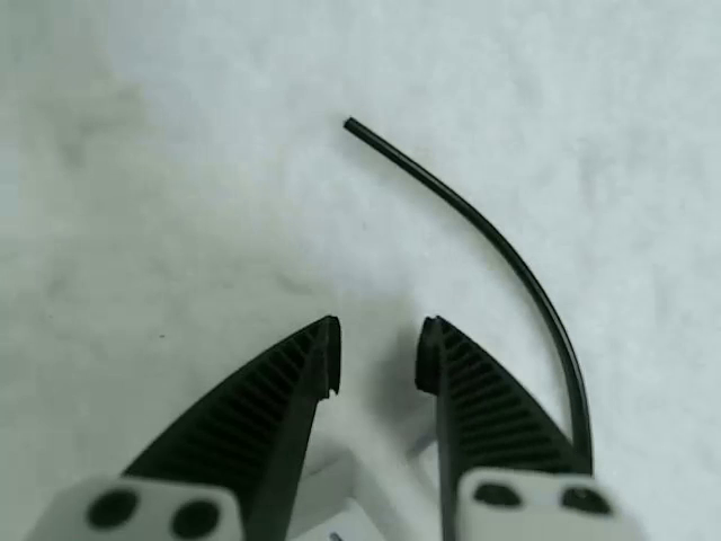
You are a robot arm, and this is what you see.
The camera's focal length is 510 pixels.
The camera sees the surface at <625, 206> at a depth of 13.1 centimeters.
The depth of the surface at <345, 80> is 13.2 centimeters.
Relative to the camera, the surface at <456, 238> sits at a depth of 13.4 centimeters.
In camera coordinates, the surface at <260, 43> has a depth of 13.2 centimeters.
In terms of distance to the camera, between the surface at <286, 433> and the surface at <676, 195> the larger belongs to the surface at <676, 195>.
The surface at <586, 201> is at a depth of 13.2 centimeters.
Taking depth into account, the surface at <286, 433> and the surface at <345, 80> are 8.8 centimeters apart.
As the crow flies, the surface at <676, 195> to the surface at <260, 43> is 11.4 centimeters.
